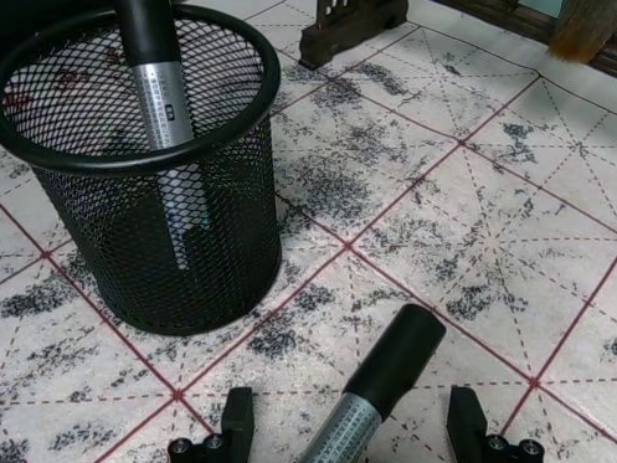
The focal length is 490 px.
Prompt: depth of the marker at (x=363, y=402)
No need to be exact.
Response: The camera is 17 centimetres from the marker at (x=363, y=402).

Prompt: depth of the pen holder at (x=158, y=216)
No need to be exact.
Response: The camera is 15 centimetres from the pen holder at (x=158, y=216).

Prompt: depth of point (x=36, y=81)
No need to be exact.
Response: The camera is 18 centimetres from point (x=36, y=81).

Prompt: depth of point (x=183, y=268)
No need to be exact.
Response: The camera is 17 centimetres from point (x=183, y=268).

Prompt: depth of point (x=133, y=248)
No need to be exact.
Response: The camera is 16 centimetres from point (x=133, y=248).

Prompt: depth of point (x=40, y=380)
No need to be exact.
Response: The camera is 19 centimetres from point (x=40, y=380).

